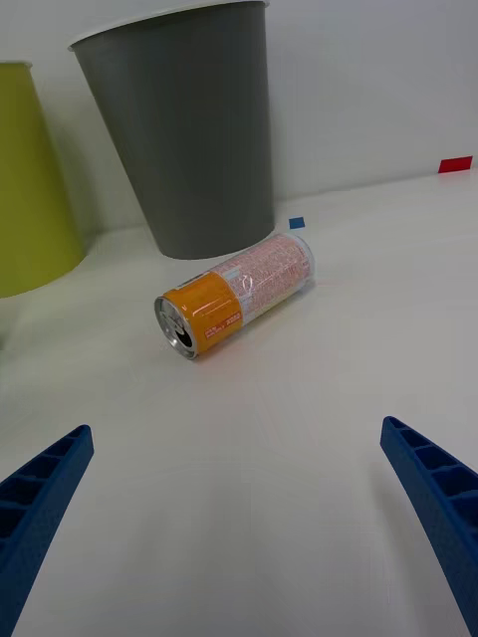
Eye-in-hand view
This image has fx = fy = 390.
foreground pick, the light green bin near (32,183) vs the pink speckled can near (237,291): pink speckled can
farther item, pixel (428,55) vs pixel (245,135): pixel (428,55)
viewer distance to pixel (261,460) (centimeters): 21.1
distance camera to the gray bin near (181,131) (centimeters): 37.4
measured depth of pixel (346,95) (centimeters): 51.7
